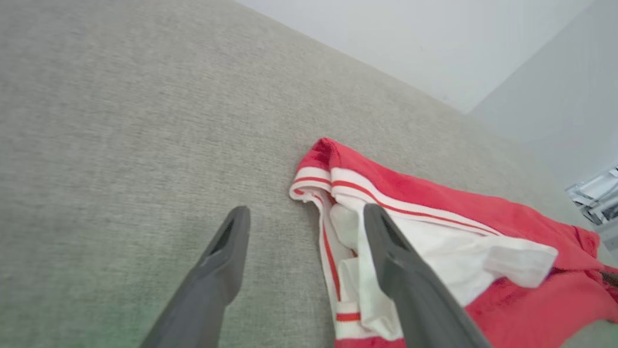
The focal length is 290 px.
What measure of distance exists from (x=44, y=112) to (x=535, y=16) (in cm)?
80.9

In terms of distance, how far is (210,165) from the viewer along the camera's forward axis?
0.526ft

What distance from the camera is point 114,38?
18.4cm

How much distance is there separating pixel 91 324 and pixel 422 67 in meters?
0.70

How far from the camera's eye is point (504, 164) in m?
0.40

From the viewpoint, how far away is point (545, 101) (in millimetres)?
800

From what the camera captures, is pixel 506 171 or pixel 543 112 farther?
pixel 543 112

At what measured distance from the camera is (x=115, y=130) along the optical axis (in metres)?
0.15

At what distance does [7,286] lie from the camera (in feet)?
0.32

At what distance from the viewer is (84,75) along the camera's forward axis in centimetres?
15.6

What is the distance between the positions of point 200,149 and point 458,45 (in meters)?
0.64

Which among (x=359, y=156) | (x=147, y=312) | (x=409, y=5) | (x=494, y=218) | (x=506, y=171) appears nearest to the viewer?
(x=147, y=312)

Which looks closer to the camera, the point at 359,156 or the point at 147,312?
the point at 147,312

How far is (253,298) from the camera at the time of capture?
0.13m

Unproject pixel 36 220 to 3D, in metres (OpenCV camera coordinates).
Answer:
(-0.107, 0.018, 0.110)

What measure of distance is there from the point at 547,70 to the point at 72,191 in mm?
964

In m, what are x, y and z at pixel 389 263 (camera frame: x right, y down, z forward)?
(0.022, 0.024, 0.080)

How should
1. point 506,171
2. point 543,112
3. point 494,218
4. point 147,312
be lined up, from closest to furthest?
point 147,312
point 494,218
point 506,171
point 543,112

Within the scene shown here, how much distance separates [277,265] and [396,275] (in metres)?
0.08

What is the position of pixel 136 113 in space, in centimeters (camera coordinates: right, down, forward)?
(-9.5, -3.3, 15.8)

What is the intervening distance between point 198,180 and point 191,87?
7.3 cm

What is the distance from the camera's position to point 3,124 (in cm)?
12.3

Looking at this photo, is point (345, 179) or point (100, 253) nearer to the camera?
point (100, 253)
